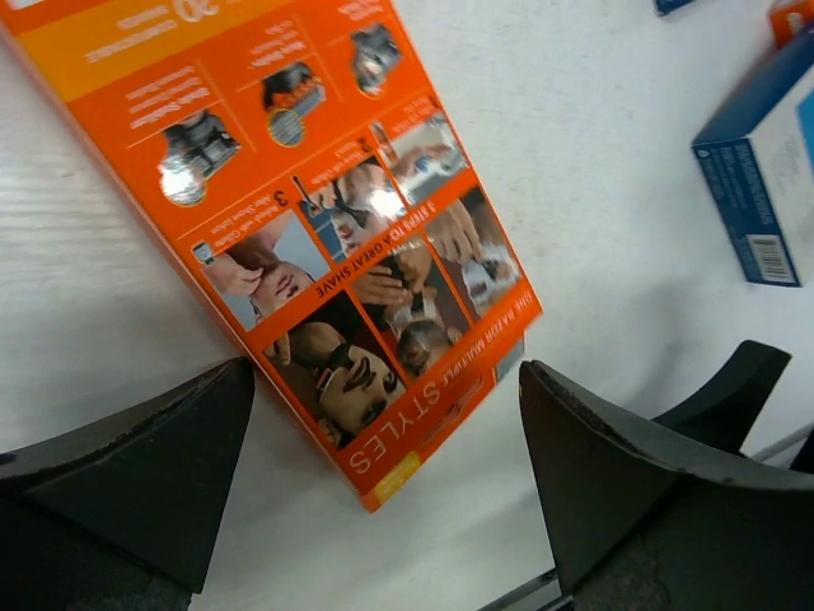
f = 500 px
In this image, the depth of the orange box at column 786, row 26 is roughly 13.2 inches.
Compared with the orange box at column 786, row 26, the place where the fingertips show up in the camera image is lower.
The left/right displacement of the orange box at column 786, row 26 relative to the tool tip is 10.2 inches to the right.
